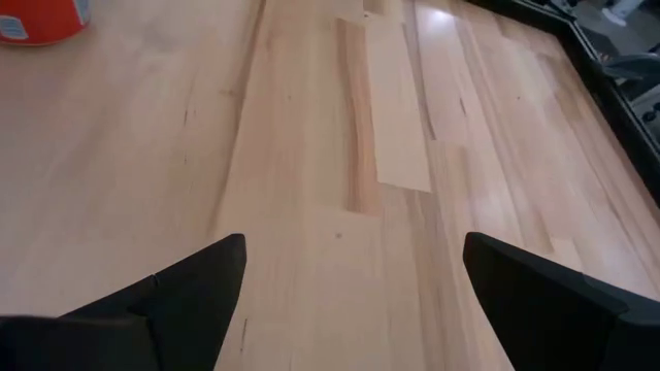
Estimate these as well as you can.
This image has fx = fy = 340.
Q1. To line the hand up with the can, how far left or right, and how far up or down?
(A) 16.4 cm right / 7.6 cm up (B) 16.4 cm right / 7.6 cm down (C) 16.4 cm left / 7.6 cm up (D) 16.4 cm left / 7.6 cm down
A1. (C) 16.4 cm left / 7.6 cm up

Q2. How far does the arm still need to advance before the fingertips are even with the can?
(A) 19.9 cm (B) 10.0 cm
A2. (B) 10.0 cm

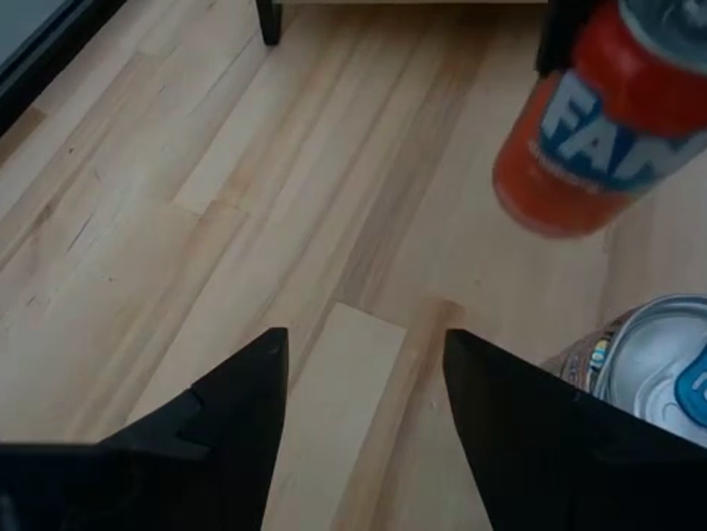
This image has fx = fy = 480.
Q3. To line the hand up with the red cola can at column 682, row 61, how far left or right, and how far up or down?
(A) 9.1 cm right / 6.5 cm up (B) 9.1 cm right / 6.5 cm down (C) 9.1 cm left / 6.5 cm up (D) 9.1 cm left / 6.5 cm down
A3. (A) 9.1 cm right / 6.5 cm up

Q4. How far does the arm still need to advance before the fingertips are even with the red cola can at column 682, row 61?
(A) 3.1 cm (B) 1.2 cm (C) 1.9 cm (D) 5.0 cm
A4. (D) 5.0 cm

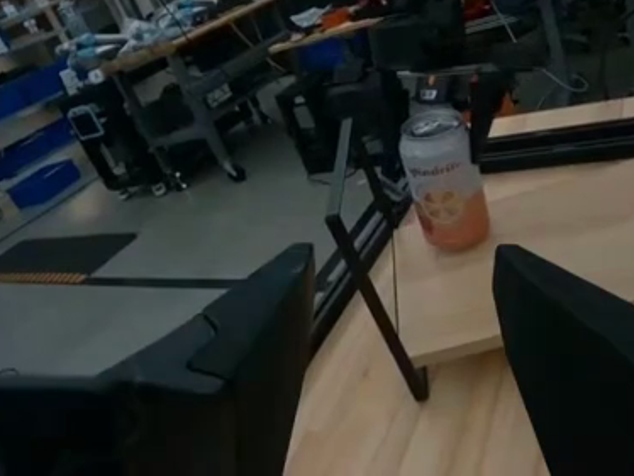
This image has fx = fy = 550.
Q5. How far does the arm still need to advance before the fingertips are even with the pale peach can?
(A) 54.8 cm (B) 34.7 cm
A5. (B) 34.7 cm

